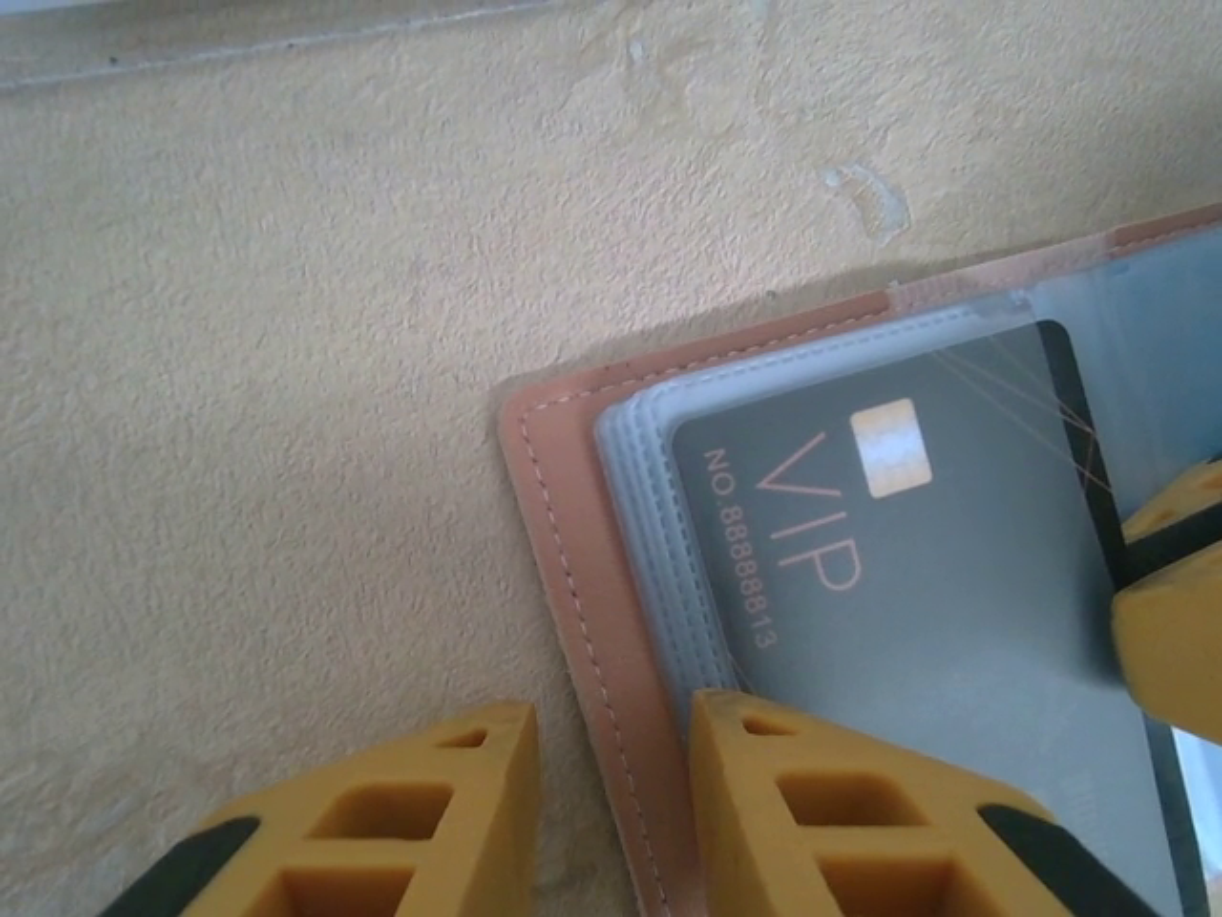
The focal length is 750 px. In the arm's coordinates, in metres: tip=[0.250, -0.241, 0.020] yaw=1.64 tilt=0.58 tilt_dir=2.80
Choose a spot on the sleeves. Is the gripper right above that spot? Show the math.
Sleeves: pixel (640, 436)
Going straight down, the gripper lands at: (603, 718)
Gap right in the picture ≈ 0.004 m
Gap up in the picture ≈ 0.037 m
Picture right, in the arm's axes = (cos(yaw), sin(yaw)) = (cos(1.64), sin(1.64)) = (-0.069, 0.998)
Picture up, in the arm's axes = (-sin(yaw), cos(yaw)) = (-0.998, -0.069)
Move = gap right × picture right + gap up × picture up = 0.004 × (-0.069, 0.998) + 0.037 × (-0.998, -0.069) = (-0.037, 0.001) m
Target = tip + move = (0.250, -0.241) + (-0.037, 0.001) = (0.213, -0.240) m
Distance to move = √((-0.037)² + 0.001²) = 0.037 m
Lined up (within 0.02 m)? 0.037 ≥ 0.02, so no
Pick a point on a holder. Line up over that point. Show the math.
Holder: pixel (575, 575)
Going straight down, the gripper lands at: (603, 718)
Gap right in the picture ≈ -0.004 m
Gap up in the picture ≈ 0.019 m
Picture right, in the arm's axes = (cos(yaw), sin(yaw)) = (cos(1.64), sin(1.64)) = (-0.069, 0.998)
Picture up, in the arm's axes = (-sin(yaw), cos(yaw)) = (-0.998, -0.069)
Move = gap right × picture right + gap up × picture up = -0.004 × (-0.069, 0.998) + 0.019 × (-0.998, -0.069) = (-0.019, -0.005) m
Target = tip + move = (0.250, -0.241) + (-0.019, -0.005) = (0.231, -0.246) m
Distance to move = √((-0.019)² + (-0.005)²) = 0.01965 m
Lined up already (within 0.02 m)? 0.01965 < 0.02, so yes
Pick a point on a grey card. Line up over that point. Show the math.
Grey card: pixel (898, 554)
Going straight down, the gripper lands at: (603, 718)
Gap right in the picture ≈ 0.038 m
Gap up in the picture ≈ 0.021 m
Picture right, in the arm's axes = (cos(yaw), sin(yaw)) = (cos(1.64), sin(1.64)) = (-0.069, 0.998)
Picture up, in the arm's axes = (-sin(yaw), cos(yaw)) = (-0.998, -0.069)
Move = gap right × picture right + gap up × picture up = 0.038 × (-0.069, 0.998) + 0.021 × (-0.998, -0.069) = (-0.024, 0.036) m
Target = tip + move = (0.250, -0.241) + (-0.024, 0.036) = (0.226, -0.205) m
Distance to move = √((-0.024)² + 0.036²) = 0.043 m
Lined up already (within 0.02 m)? 0.043 ≥ 0.02, so no
